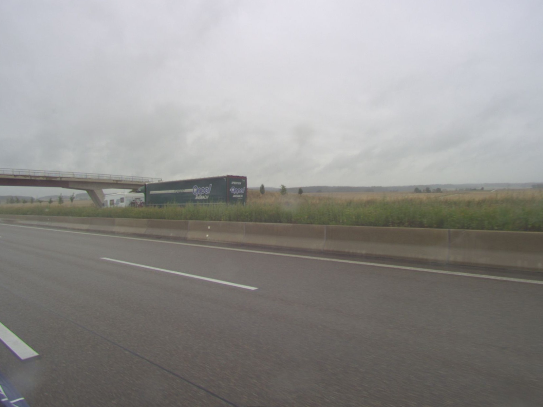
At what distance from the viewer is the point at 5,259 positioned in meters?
9.66

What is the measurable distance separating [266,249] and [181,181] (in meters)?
24.2

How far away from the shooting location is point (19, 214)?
33387 millimetres

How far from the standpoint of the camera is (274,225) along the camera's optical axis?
1207cm

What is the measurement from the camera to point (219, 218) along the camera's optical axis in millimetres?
14414

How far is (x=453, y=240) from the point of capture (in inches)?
339

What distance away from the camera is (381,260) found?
31.3 ft

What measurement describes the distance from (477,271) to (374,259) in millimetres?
2314

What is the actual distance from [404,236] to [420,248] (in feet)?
1.64

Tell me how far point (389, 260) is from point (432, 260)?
1048 millimetres

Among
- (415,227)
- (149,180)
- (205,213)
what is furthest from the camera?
(149,180)

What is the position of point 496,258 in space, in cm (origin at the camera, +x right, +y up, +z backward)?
(512, -122, -794)

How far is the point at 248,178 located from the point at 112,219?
12.3 metres

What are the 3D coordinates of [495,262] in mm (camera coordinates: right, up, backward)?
(5097, -1308, -7925)

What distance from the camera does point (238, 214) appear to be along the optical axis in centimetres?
1375

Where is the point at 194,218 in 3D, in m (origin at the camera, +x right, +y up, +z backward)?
(-3.49, -0.68, -15.29)

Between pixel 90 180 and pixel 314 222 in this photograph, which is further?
pixel 90 180

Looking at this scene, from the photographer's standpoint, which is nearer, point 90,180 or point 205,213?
point 205,213

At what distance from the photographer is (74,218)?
2363cm

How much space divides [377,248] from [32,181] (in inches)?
2727

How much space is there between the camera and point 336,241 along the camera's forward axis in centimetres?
1056

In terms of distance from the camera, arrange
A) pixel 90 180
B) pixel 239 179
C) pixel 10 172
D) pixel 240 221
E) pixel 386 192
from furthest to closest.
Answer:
pixel 90 180, pixel 10 172, pixel 239 179, pixel 240 221, pixel 386 192

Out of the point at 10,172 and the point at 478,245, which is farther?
the point at 10,172
